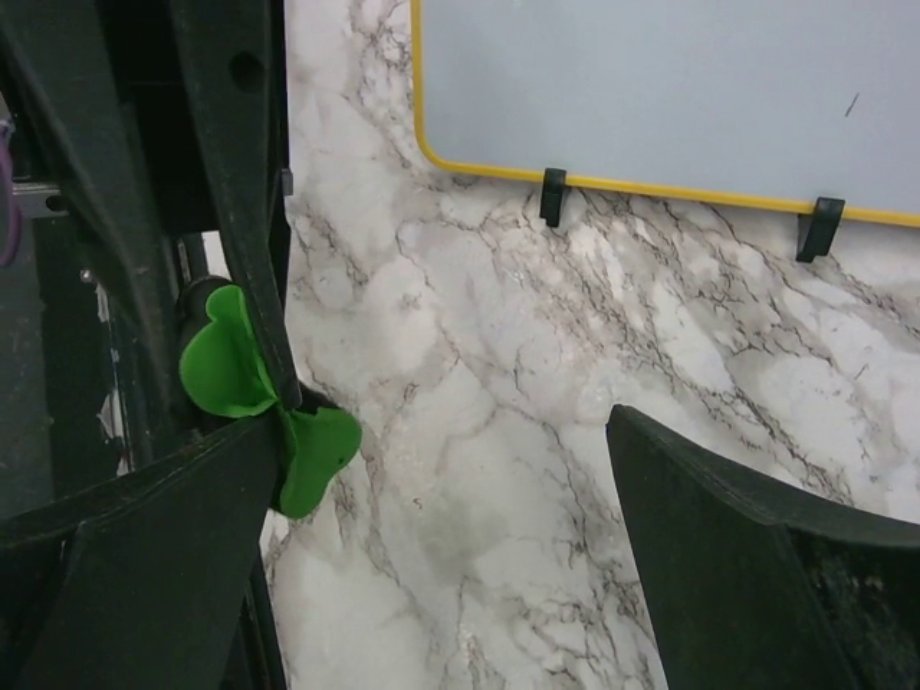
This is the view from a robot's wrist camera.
teleop check: sideways distance from claw to the whiteboard seen at [768, 104]? Tell me briefly. Answer: Best guess: 0.169 metres to the right.
Given the gripper's current pointing direction, how far ahead of the fingertips is the whiteboard seen at [768, 104]? Tell me briefly. Answer: 0.208 metres forward.
